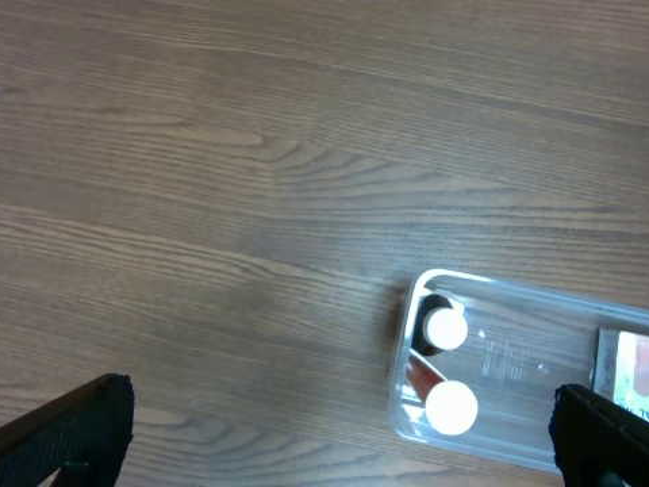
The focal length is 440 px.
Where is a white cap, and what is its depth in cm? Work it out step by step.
Pixel: (452, 401)
Opposite edges: (451, 380), (451, 434)
Apparent span = 434 - 380 = 54 px
Physical span: about 3.5 cm
Distance = focal length * physical span / apparent span = 440 * 3.5 / 54 = 28.5 cm
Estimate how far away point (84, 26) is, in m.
0.455
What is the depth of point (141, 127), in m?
0.444
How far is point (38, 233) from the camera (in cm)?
42.8
